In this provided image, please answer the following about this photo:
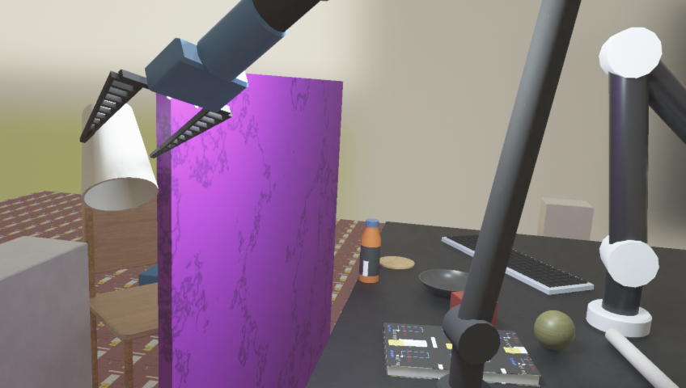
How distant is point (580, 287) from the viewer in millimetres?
1269

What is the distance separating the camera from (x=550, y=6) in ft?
2.215

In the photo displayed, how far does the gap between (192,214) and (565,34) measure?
0.533 m

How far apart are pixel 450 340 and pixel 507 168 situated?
24.0cm

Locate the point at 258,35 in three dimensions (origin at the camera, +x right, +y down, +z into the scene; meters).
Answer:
(-0.076, -0.142, 0.507)

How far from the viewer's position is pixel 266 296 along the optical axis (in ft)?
3.833

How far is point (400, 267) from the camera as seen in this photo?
136.1 centimetres

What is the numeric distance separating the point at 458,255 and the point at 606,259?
1.630ft

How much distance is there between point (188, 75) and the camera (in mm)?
540

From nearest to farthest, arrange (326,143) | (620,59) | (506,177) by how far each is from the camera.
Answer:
(506,177) < (620,59) < (326,143)

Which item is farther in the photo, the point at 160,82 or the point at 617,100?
the point at 617,100

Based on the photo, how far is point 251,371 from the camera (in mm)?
1115

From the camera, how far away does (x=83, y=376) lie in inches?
80.84

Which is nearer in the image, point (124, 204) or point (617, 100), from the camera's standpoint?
point (124, 204)

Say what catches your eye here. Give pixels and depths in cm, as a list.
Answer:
- keyboard (527, 269): 135.7 cm
- book (434, 354): 89.5 cm
- ball (554, 330): 94.4 cm
- bottle (370, 252): 124.2 cm

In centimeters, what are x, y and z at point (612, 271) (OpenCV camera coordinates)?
(49.1, 14.1, 103.2)

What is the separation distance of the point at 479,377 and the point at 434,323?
0.304 m

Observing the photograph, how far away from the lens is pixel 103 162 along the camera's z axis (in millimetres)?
599
